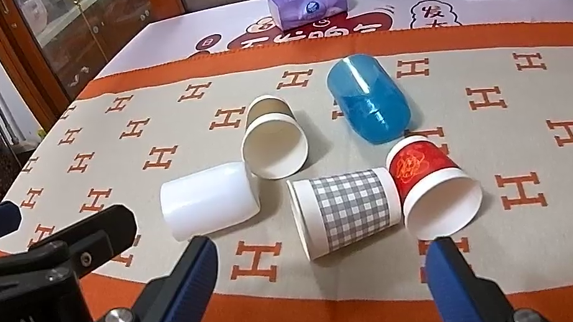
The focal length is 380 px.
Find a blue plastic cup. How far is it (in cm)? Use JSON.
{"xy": [370, 101], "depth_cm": 40.7}
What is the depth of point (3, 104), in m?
1.187
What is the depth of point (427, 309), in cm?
27.6
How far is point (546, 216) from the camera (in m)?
0.307
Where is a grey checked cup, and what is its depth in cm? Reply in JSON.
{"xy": [345, 212], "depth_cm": 30.0}
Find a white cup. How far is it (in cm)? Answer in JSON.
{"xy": [209, 201], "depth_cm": 34.9}
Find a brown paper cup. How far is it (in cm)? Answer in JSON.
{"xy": [274, 138], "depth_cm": 40.5}
